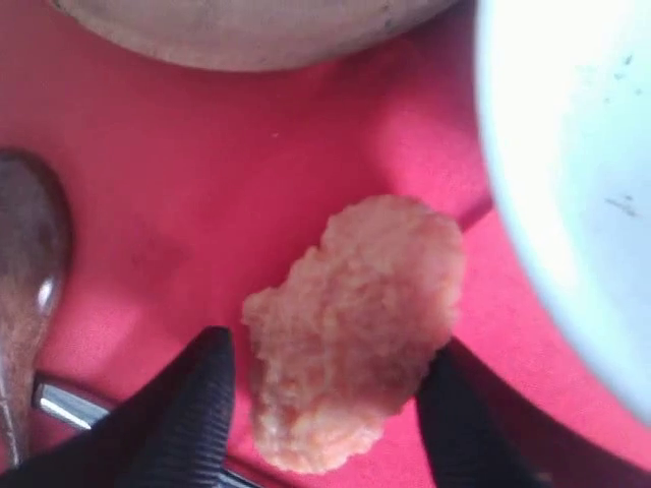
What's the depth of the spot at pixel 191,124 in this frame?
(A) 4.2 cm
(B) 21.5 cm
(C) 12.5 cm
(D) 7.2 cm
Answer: C
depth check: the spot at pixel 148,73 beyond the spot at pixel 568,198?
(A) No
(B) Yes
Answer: B
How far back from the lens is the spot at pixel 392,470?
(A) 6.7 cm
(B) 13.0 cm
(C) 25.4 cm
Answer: B
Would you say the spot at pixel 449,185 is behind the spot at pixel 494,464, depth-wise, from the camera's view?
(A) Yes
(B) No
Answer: A
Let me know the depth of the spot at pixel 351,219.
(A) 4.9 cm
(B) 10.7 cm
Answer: B
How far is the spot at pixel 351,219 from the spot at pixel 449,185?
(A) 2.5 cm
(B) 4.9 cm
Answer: A
